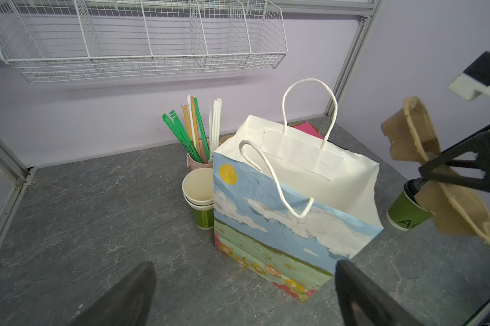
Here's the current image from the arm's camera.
If the gripper's lateral error is its position minus the brown pulp cup carrier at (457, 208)'s, with rightward positive in the camera view, is that error positive or negative? negative
With the camera turning rightward, would whatever is at the centre of the current view leave the shot earlier or later than the brown pulp cup carrier? earlier
